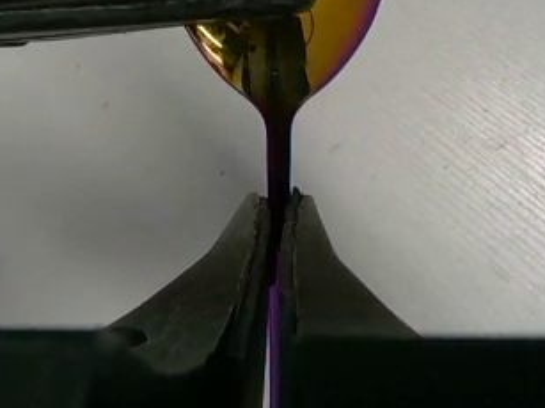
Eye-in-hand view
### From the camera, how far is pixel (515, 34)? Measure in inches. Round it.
13

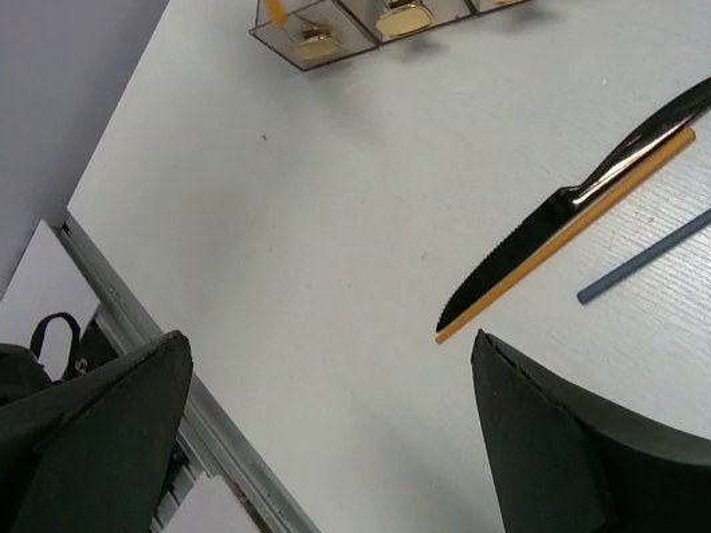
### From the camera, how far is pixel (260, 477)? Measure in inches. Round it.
16

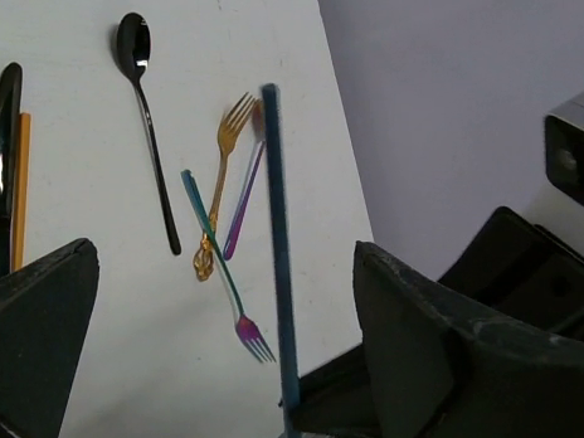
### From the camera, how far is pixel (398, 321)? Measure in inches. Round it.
4

